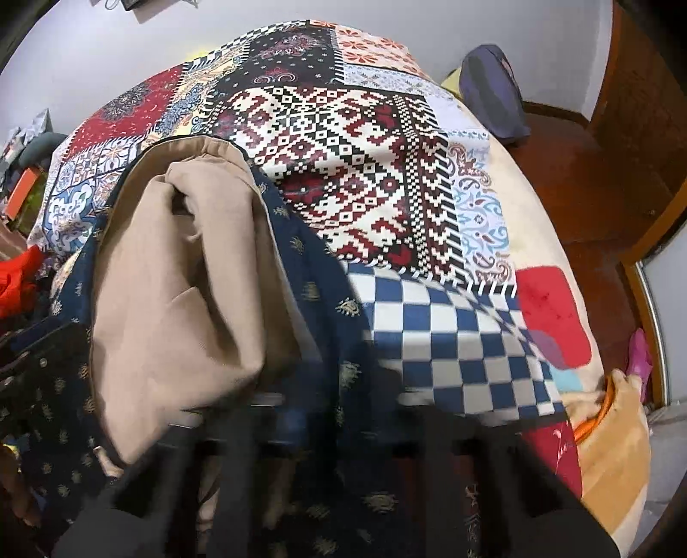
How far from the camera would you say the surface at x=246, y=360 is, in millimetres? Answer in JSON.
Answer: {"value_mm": 82}
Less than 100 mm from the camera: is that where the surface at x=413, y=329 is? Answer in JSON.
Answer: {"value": false}
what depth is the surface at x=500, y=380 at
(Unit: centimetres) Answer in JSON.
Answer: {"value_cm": 10.8}
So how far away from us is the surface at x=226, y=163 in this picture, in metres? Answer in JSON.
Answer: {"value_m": 0.159}
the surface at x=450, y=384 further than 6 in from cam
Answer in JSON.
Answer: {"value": false}
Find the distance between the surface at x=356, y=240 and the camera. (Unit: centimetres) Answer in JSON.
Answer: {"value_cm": 16.7}
